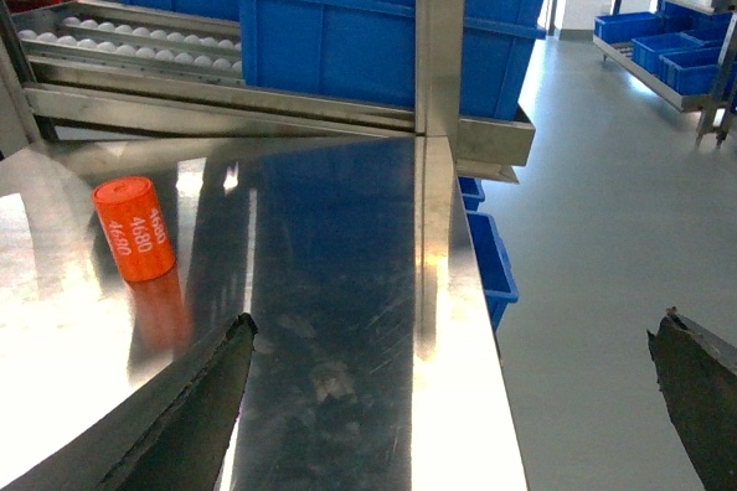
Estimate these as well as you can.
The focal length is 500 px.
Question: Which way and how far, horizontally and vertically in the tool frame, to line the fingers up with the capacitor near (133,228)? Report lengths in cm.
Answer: Left 24.3 cm / down 14.7 cm

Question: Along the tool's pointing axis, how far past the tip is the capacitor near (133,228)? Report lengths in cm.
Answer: ~27.5 cm

